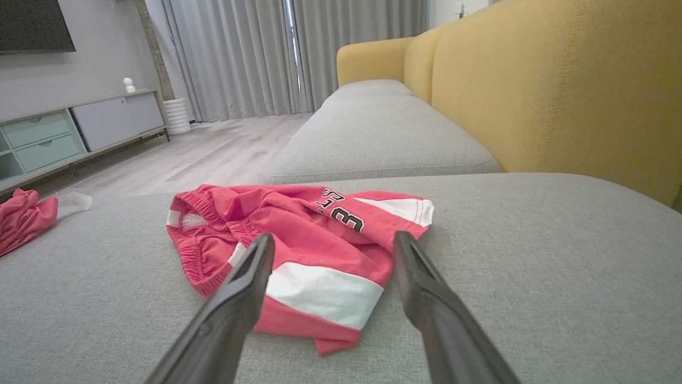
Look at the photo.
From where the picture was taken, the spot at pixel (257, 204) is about 295mm away.
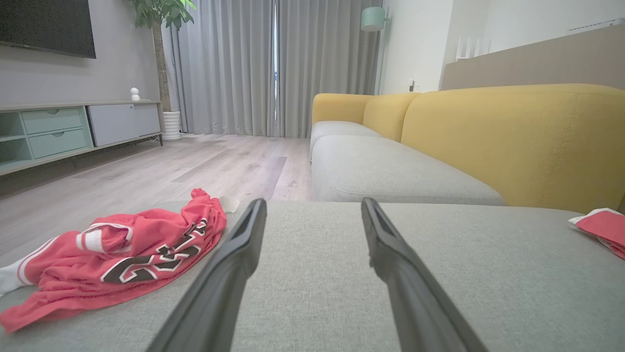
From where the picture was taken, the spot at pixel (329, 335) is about 213mm away.
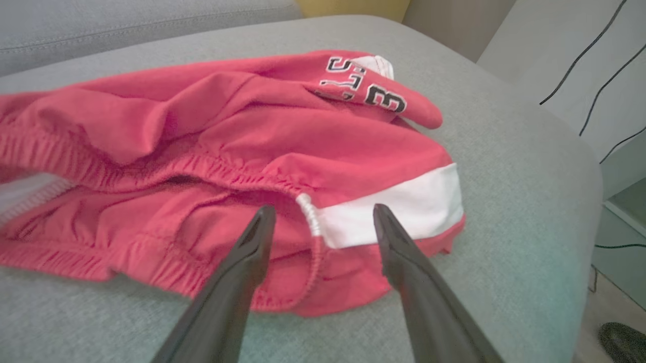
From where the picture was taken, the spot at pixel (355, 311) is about 135mm away.
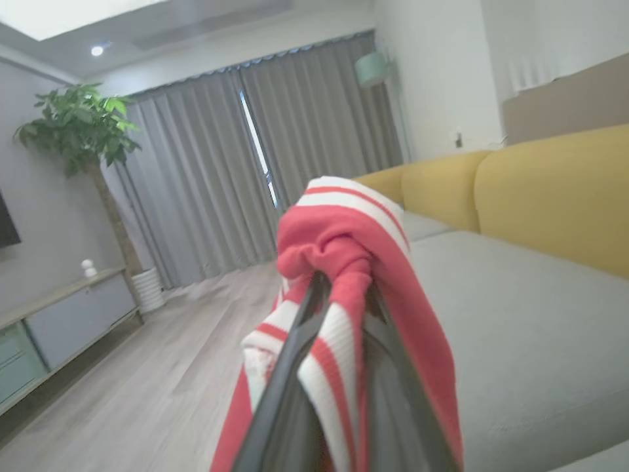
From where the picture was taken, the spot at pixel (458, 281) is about 893mm away.
